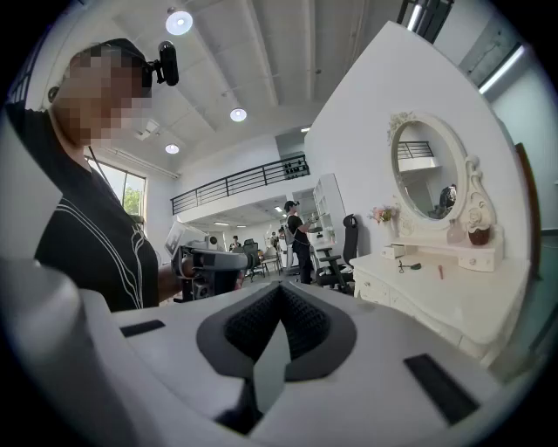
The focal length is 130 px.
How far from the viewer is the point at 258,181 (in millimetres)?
4577

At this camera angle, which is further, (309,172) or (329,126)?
(309,172)

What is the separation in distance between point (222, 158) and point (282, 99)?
3.316 m

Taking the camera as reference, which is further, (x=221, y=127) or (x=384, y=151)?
(x=221, y=127)

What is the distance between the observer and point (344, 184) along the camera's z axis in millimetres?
1783

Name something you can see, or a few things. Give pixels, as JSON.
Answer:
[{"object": "vanity", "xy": [453, 305]}]

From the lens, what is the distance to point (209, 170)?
16.007 ft

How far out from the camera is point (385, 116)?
0.608m

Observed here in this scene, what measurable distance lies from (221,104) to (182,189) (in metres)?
3.860

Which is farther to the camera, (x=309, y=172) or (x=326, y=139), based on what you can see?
(x=309, y=172)

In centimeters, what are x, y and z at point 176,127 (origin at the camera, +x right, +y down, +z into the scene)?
(-394.0, -349.3, 358.6)

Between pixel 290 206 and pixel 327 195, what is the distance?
741 millimetres

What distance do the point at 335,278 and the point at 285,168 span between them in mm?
3974

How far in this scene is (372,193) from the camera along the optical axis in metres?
1.112

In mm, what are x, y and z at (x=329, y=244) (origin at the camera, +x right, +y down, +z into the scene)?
(813, 415, 2108)

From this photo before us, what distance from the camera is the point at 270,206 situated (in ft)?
16.480

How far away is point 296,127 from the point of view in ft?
14.072

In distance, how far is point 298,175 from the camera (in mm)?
4396
